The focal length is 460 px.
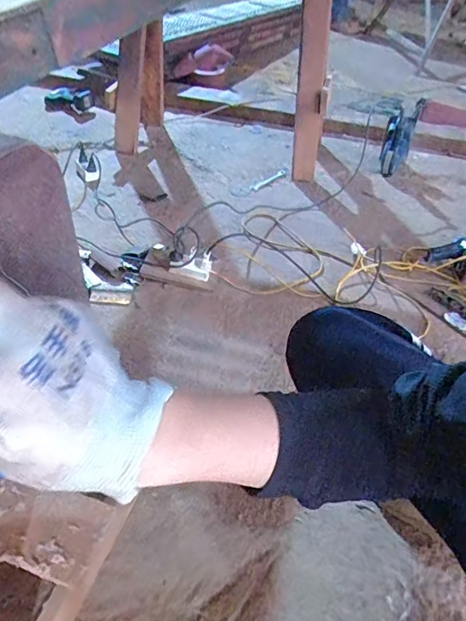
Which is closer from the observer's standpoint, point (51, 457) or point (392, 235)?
point (51, 457)

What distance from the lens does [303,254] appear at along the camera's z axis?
1310mm

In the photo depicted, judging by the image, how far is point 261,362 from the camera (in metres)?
1.030

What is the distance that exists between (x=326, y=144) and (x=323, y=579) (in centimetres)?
163.6

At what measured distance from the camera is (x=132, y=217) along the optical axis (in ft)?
4.639

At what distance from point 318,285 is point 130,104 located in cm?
116.7

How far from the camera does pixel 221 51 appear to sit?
7.963 ft

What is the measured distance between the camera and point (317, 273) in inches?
49.50

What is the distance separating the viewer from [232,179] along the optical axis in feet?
5.342

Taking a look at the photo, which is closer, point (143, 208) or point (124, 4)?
point (124, 4)

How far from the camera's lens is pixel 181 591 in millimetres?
696

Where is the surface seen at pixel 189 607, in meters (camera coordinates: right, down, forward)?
(-0.065, 0.444, 0.684)

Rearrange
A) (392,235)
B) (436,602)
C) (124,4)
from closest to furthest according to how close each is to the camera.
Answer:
(124,4) < (436,602) < (392,235)

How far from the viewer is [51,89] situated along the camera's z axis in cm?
214.5

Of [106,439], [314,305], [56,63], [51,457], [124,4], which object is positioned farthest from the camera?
[314,305]

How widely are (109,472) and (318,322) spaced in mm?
460

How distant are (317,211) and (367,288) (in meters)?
0.368

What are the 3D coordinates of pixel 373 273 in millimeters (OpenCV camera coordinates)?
(390, -104, 1267)

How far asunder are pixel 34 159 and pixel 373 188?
1564 mm

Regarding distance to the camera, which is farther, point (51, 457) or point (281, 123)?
point (281, 123)

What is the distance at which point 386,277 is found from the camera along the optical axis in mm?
1249

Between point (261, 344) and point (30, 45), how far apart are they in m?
0.870

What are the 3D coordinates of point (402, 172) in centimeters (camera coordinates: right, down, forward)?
(64.3, -52.2, 173.3)
